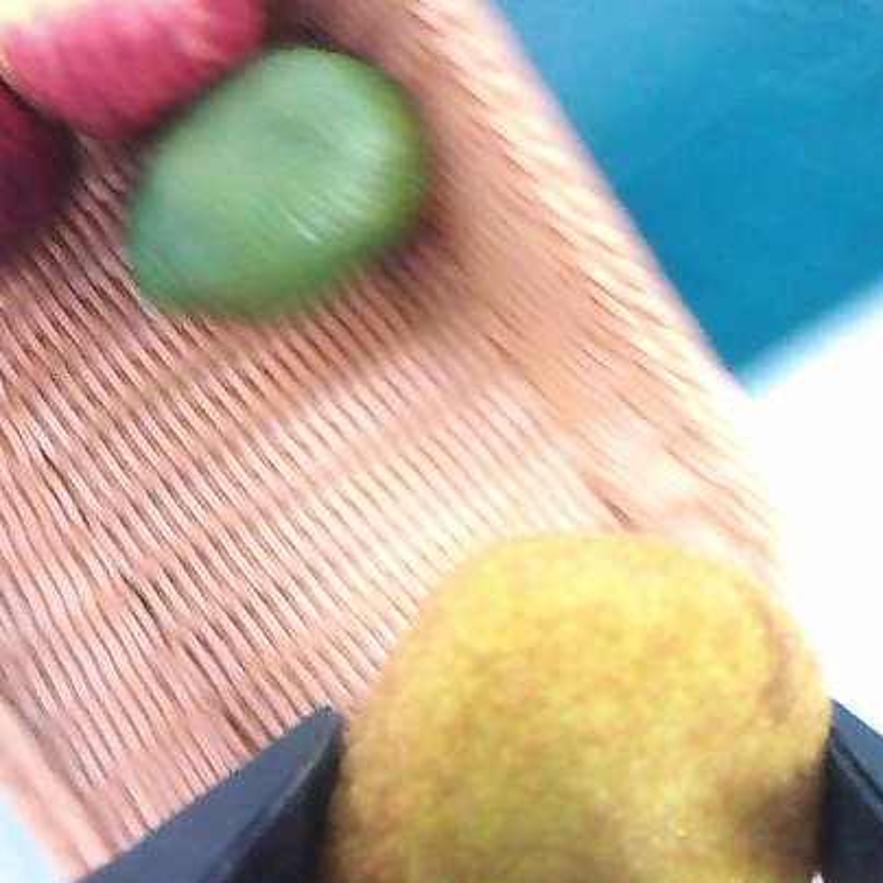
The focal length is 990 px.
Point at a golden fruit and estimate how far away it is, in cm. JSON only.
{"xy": [573, 787], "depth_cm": 9.2}
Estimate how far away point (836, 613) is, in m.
0.311
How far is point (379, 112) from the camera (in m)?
0.248
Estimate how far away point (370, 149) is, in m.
0.247
